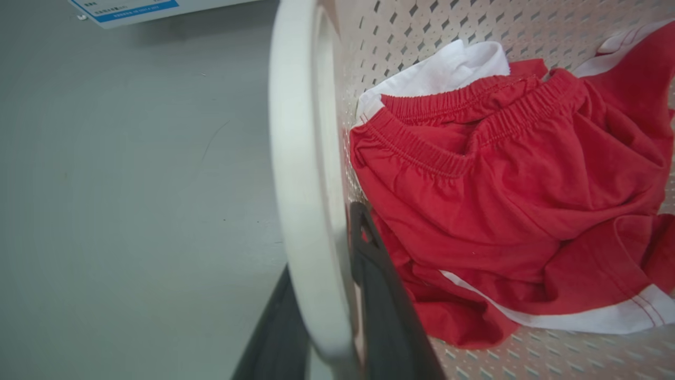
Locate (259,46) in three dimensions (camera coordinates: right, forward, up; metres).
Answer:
(-0.072, 0.229, 0.143)

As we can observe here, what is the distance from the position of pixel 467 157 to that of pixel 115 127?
29.2 centimetres

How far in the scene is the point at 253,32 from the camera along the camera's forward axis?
0.23 metres

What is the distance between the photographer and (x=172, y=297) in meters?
0.21

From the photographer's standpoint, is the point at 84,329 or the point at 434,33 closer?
the point at 434,33

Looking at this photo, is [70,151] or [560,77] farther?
[70,151]

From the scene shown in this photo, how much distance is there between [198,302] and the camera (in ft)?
0.70

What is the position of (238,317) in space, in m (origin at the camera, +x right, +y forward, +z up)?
(-0.084, 0.214, -0.098)

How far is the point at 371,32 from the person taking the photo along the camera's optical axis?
145mm

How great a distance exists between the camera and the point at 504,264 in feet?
0.54

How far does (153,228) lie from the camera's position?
0.718 ft

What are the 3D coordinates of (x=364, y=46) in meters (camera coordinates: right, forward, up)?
(0.016, 0.149, 0.092)

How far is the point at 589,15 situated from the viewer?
0.15 m

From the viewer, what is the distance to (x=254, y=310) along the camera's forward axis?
21.4 cm

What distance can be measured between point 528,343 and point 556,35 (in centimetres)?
20.1

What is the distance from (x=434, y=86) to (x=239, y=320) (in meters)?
0.24

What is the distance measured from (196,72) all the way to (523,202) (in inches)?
10.97

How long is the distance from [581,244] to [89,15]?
0.39 metres

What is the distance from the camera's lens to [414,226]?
6.40 inches

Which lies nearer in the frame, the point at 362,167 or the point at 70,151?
the point at 362,167

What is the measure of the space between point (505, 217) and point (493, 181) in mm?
24
